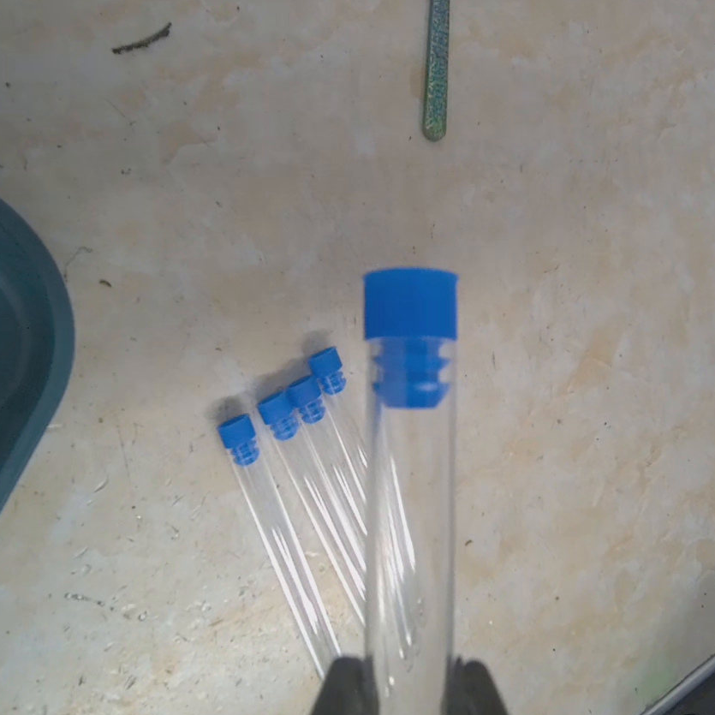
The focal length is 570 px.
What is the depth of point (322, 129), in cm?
29.9
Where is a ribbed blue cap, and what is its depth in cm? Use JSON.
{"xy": [408, 294], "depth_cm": 7.9}
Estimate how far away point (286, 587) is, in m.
0.29
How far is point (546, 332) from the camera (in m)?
0.38
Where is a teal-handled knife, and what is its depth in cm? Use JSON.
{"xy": [437, 122], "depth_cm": 33.0}
